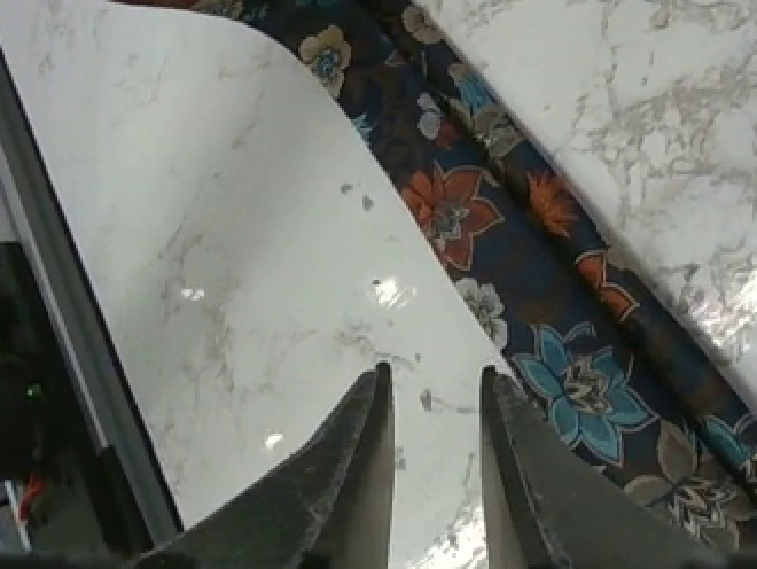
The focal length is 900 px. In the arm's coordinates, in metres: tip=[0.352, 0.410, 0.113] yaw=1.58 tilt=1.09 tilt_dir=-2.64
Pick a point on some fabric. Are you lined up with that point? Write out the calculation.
Fabric: at (618, 375)
Where the gripper would land if lowered vertically: (690, 361)
Offset right in the picture: about -0.017 m
Offset up in the picture: about -0.004 m
Picture right, in the arm's axes = (cos(yaw), sin(yaw)) = (cos(1.58), sin(1.58)) = (-0.009, 1.000)
Picture up, in the arm's axes = (-sin(yaw), cos(yaw)) = (-1.000, -0.009)
Move = offset right * picture right + offset up * picture up = -0.017 * (-0.009, 1.000) + (-0.004) * (-1.000, -0.009) = (0.004, -0.017) m
Goal = tip + move = (0.352, 0.410) + (0.004, -0.017) = (0.356, 0.393) m
Distance to move = sqrt(0.004^2 + (-0.017)^2) = 0.017 m
Lined up (within 0.02 m)? 0.017 < 0.02, so yes
